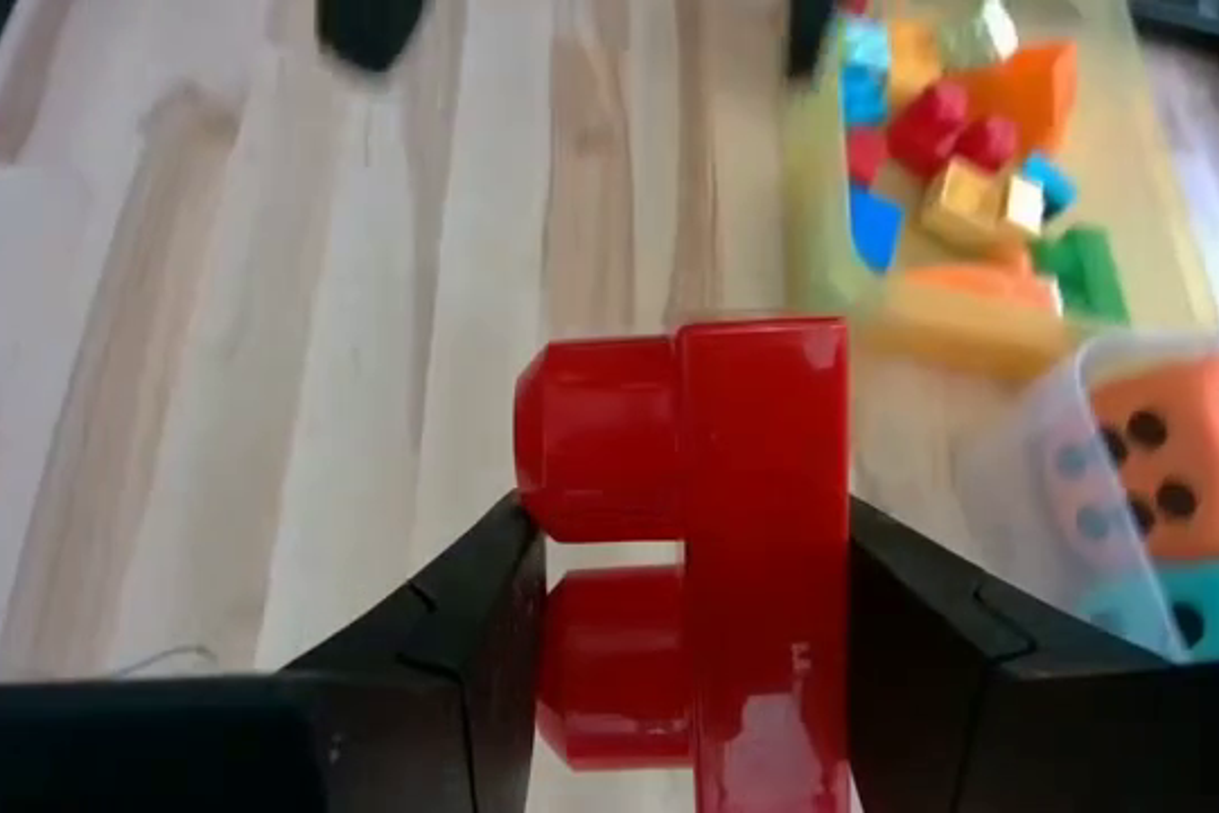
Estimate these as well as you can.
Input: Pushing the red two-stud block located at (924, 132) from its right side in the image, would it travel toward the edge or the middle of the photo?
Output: the middle
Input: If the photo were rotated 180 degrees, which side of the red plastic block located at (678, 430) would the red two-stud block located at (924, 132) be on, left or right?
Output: left
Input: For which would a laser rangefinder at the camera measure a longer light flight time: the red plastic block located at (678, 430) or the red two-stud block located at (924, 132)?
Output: the red two-stud block
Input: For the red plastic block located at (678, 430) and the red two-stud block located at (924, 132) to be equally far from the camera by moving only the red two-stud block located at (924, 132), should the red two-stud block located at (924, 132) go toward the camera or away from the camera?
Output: toward the camera
